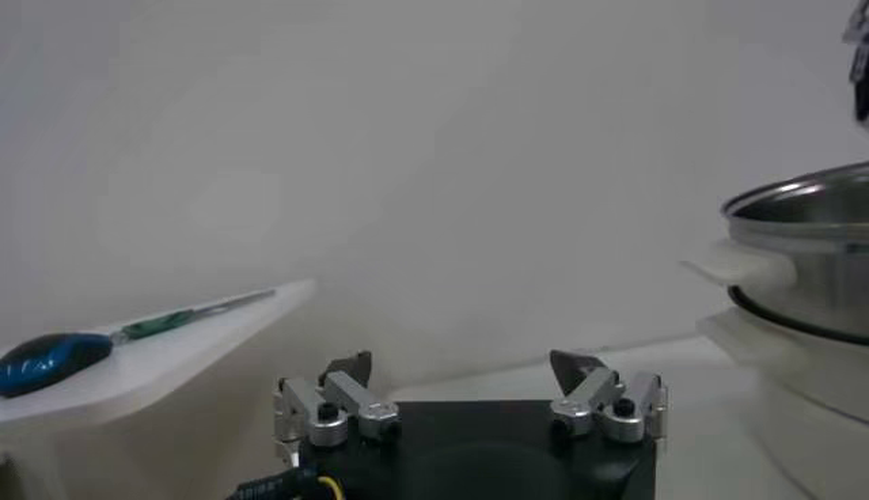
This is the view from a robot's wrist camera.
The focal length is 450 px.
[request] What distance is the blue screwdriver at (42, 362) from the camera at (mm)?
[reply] 370 millimetres
